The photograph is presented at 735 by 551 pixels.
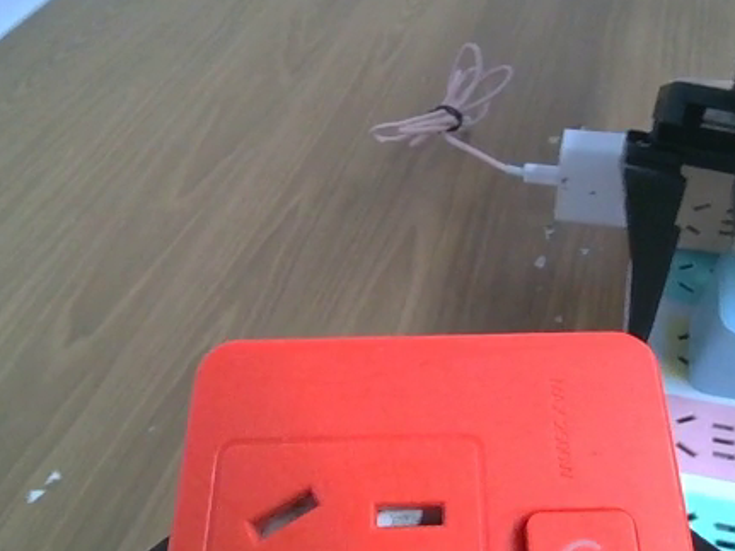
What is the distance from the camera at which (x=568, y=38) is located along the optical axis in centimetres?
49.6

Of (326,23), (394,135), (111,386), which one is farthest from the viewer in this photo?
(326,23)

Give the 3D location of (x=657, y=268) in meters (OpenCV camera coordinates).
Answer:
(0.103, -0.003, 0.231)

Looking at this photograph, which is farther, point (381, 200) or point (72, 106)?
point (72, 106)

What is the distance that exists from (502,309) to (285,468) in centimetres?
26.7

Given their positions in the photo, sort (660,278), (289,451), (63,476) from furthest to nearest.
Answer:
(63,476) > (660,278) > (289,451)

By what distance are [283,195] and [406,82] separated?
5.25 inches

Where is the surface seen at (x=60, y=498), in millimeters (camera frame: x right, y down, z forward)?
(-130, 95, 288)

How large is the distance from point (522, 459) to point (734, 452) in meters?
0.208

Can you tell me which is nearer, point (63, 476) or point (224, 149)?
point (63, 476)

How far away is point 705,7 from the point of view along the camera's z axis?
1.674 feet

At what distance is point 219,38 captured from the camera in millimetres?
533

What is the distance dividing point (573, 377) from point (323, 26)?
1.641ft

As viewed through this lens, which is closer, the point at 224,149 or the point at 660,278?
the point at 660,278

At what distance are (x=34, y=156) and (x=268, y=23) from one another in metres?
0.202

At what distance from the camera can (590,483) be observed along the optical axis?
0.237ft

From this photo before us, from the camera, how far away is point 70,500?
287 millimetres

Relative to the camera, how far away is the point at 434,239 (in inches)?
14.57

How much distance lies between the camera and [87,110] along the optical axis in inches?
19.01

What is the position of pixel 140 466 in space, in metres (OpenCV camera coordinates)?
(-0.098, 0.083, 0.295)

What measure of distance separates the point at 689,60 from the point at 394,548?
48.9cm

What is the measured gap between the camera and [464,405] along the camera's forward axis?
3.09 inches

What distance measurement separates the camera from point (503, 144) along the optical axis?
420mm
